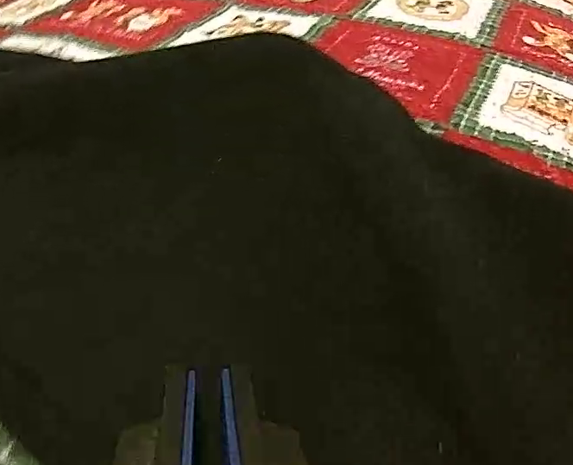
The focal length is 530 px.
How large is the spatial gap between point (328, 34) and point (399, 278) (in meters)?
0.21

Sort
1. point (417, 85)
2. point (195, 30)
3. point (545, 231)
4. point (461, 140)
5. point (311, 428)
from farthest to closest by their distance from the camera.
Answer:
point (195, 30) → point (417, 85) → point (461, 140) → point (545, 231) → point (311, 428)

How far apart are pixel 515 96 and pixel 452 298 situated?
0.533ft

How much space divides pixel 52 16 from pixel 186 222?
0.34 m

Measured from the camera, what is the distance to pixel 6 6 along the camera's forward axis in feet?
1.47

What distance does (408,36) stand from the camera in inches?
11.87

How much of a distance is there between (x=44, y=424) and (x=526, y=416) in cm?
12.2

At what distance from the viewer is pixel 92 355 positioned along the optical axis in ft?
0.44

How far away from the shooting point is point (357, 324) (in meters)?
0.14

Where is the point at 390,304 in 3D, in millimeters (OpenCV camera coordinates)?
(28, 19, 137)

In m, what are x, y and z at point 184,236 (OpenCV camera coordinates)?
(-0.030, 0.001, 0.157)

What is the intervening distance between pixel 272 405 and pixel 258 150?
83 millimetres

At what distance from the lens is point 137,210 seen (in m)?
0.16

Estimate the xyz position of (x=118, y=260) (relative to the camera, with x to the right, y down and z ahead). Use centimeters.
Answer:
(-5.0, 0.9, 15.3)

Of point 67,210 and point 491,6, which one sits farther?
point 491,6

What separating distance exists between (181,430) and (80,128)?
0.13m

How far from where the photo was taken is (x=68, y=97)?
189 millimetres

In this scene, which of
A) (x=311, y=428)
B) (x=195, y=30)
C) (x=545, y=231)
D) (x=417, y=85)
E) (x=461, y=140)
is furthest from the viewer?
(x=195, y=30)

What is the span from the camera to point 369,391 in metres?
0.12

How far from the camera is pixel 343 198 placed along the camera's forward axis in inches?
6.18

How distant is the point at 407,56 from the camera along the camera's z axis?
0.922 ft

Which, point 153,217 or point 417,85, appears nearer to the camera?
point 153,217

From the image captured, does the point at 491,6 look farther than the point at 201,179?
Yes
